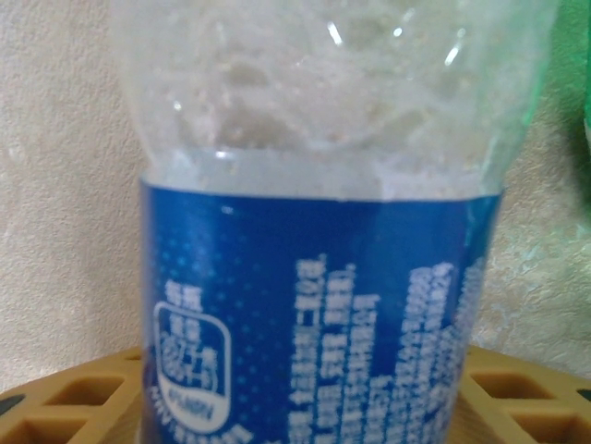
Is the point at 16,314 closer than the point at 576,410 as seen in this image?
No

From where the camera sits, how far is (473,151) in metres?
0.083

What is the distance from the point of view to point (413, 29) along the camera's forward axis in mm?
72

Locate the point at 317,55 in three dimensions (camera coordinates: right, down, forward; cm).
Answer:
(0.5, -3.2, 7.0)

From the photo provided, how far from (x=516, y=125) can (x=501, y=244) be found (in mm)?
31

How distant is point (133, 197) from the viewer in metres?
0.082

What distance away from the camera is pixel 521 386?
6.9 centimetres

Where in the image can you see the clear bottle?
[314, 185]

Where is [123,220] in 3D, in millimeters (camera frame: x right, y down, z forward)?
(-39, 0, 83)

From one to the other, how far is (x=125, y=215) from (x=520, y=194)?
0.097 meters

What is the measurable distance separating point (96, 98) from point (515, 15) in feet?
0.299

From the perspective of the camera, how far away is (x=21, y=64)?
72 millimetres

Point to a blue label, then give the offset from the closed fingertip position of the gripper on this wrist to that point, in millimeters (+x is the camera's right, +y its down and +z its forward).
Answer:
(314, 315), offset (2, -23, -50)

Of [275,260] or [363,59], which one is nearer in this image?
[275,260]

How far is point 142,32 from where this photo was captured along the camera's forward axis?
0.072 m

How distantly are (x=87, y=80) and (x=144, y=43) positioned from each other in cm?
1.5

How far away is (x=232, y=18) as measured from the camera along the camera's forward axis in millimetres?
68

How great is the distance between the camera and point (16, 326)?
0.088m
